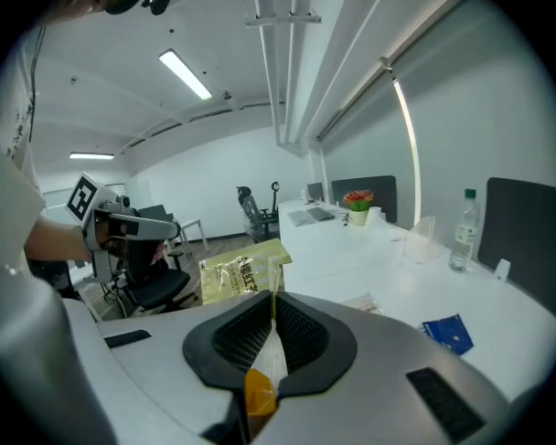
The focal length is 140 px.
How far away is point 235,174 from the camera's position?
3058 mm

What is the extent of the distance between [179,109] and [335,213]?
144.09 inches

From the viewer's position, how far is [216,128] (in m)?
2.822

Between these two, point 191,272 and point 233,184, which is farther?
point 233,184

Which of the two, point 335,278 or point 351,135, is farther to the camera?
point 351,135

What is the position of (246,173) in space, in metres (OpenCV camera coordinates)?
(-0.724, -1.143, 3.056)

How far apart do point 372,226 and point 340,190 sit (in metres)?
0.610

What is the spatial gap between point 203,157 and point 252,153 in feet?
4.050

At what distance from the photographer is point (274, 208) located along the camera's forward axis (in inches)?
105.74

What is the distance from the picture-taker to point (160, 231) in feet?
0.535

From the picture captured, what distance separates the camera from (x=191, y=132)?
2.812 metres

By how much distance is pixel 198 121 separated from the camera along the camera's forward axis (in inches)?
108.57

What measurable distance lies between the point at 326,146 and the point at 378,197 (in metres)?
1.676

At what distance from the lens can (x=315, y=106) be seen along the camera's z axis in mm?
1413

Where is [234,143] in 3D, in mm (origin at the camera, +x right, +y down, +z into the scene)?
(-1006, -1870, 2910)

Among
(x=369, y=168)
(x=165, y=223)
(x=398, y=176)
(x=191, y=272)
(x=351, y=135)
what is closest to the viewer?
(x=165, y=223)

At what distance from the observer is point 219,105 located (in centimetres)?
266.2

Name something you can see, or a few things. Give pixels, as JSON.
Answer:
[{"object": "packet", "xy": [240, 271]}]
